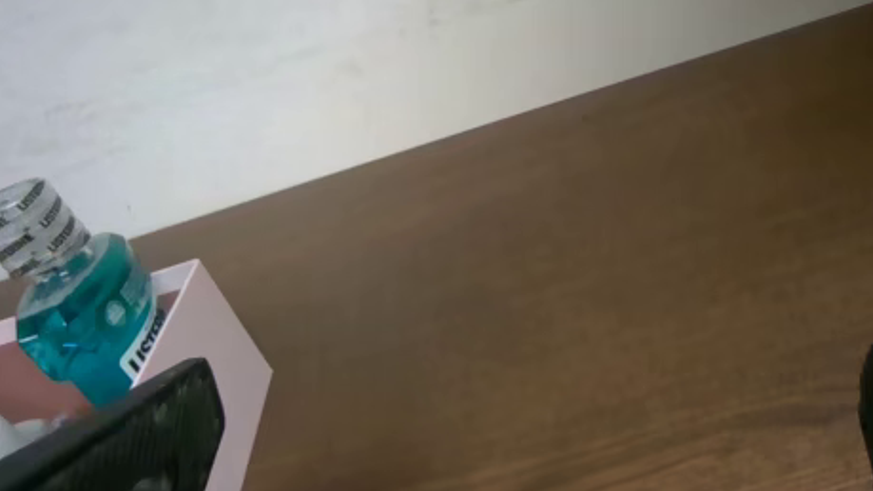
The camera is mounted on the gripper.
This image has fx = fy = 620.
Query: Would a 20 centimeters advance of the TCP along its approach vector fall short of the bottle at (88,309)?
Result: No.
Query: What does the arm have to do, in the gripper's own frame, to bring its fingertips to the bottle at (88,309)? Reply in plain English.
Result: The fingertips will meet the bottle at (88,309) after a gripper-frame move of 18.5 centimeters left, 9.4 centimeters down and 14.1 centimeters forward.
